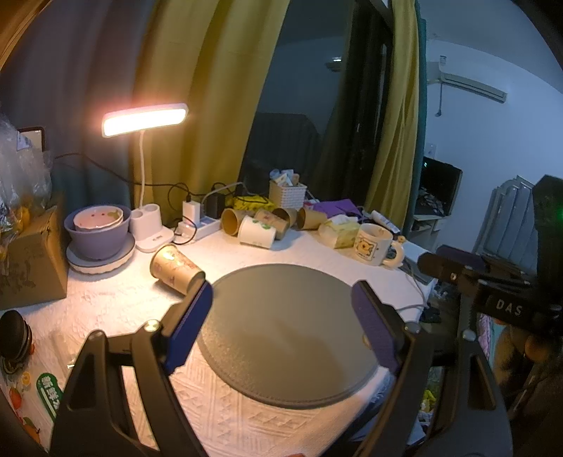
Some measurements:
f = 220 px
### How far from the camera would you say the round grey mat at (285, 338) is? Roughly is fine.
Around 11 inches.

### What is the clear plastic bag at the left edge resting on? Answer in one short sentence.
The clear plastic bag is on the brown cardboard box.

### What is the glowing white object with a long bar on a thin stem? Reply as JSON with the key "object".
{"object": "desk lamp"}

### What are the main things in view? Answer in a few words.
Table, round mat, cups, lamp, curtains, mirror, cardboard box, air conditioner, gripper

